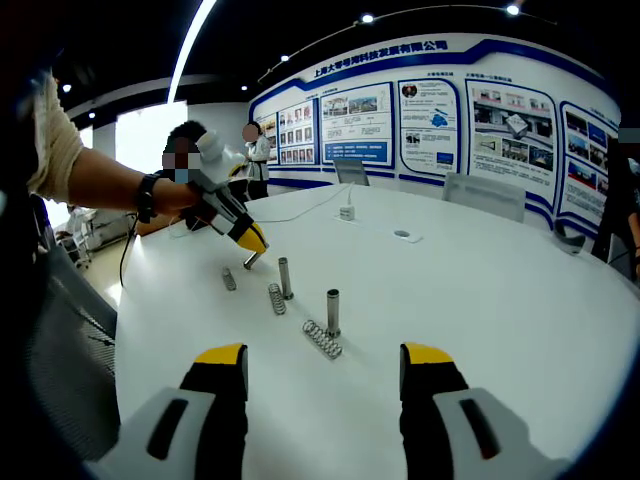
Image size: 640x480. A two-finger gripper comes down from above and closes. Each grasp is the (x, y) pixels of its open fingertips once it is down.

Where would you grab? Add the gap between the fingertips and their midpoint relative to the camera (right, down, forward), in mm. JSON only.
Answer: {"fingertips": [[271, 279], [293, 286]], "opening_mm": 36, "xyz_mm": [-53, 45, 262]}

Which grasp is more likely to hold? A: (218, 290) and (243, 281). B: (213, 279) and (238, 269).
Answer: B

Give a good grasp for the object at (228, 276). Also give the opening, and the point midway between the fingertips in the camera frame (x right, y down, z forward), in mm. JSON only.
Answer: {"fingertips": [[218, 283], [239, 277]], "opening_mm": 36, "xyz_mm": [-152, 53, 310]}

